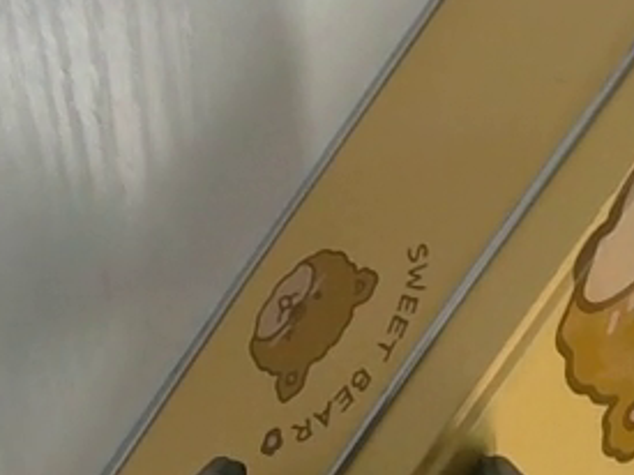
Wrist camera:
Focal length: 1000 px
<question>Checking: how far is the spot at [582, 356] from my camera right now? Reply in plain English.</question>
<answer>As far as I can tell, the spot at [582, 356] is 14.4 cm from the camera.</answer>
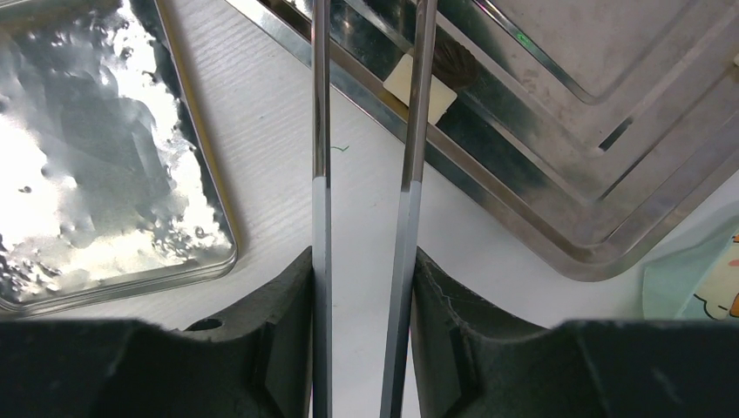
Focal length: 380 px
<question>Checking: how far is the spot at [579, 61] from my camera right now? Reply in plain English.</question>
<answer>As far as I can tell, the spot at [579, 61] is 21.2 cm from the camera.</answer>
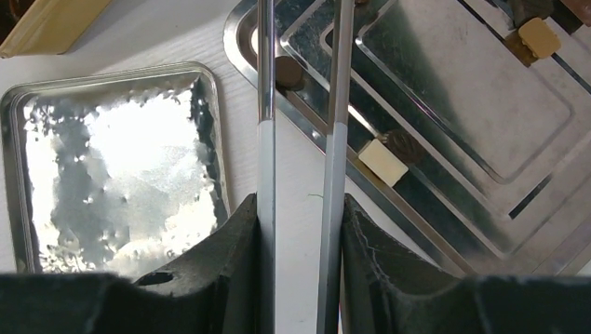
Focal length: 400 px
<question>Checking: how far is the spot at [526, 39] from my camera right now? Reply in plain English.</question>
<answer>As far as I can tell, the spot at [526, 39] is 31.3 cm from the camera.</answer>
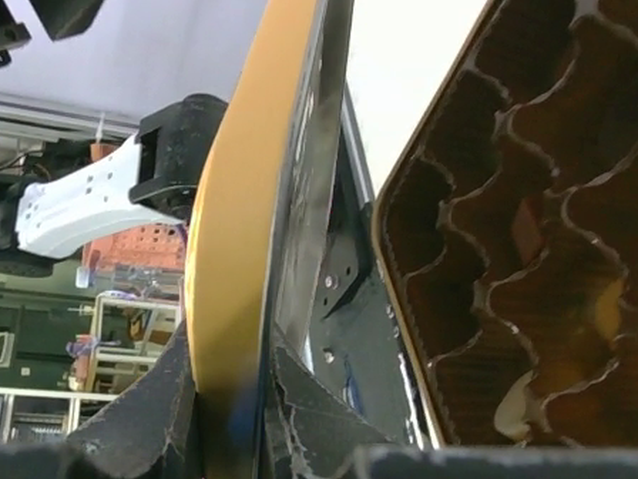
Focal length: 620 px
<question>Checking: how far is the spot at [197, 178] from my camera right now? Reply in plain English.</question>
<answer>As far as I can tell, the spot at [197, 178] is 41.1 cm from the camera.</answer>
